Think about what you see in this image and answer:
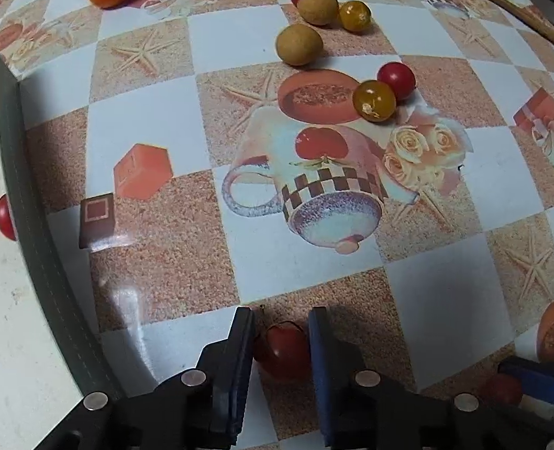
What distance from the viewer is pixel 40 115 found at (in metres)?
0.15

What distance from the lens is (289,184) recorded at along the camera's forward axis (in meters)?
0.15

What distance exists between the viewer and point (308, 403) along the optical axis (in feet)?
0.39

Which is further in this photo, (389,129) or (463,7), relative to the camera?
(463,7)

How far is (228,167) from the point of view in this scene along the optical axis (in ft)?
0.48

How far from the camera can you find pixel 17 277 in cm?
12.0

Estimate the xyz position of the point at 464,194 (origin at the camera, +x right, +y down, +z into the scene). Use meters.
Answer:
(0.102, -0.017, 0.154)

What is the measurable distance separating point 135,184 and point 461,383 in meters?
0.18

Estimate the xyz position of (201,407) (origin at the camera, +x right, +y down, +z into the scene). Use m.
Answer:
(-0.020, 0.047, 0.072)

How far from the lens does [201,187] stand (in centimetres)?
14.4

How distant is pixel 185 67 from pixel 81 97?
0.219 feet

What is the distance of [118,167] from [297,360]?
0.12 m

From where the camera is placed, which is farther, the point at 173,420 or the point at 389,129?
the point at 389,129

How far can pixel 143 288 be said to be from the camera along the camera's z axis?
0.13 m

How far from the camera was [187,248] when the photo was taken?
13.6 centimetres

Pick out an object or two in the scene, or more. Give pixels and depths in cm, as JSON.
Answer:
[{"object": "white tray", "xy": [16, 168], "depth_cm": 12.0}, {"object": "red cherry tomato", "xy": [283, 351], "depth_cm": 11.3}]

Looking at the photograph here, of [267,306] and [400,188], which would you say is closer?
[267,306]
